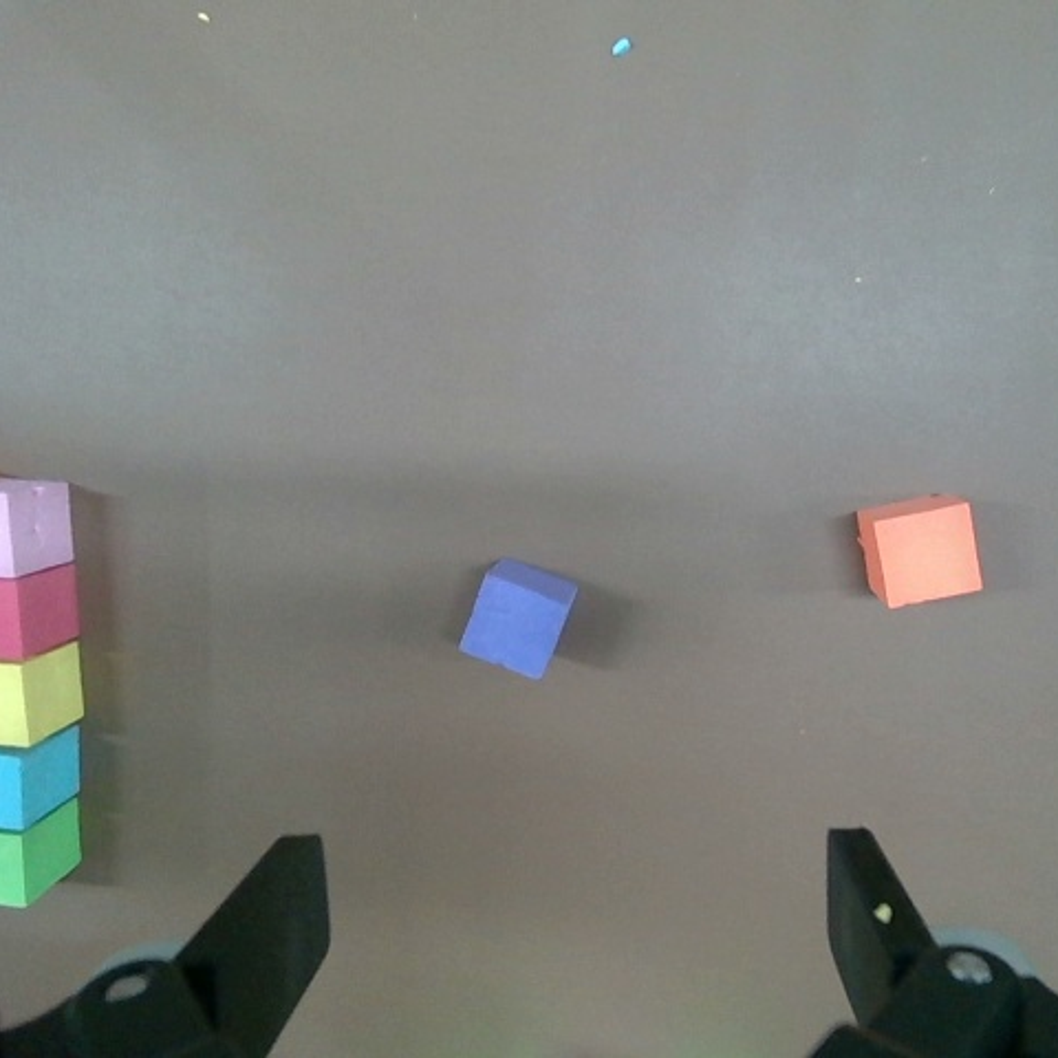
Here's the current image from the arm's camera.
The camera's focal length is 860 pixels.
If you listed the objects in the order a Hebrew reader scans a line, which comes last, the purple block near (1,527) or the orange block near (918,541)?
Answer: The purple block
To bring the cube near (525,600) horizontally closer to the purple block near (1,527), is moving it rightward in the image the wrong way?
Answer: Yes
To tow the cube near (525,600) farther from the orange block near (918,541), which way should the robot drag it, right or left?
Answer: Left
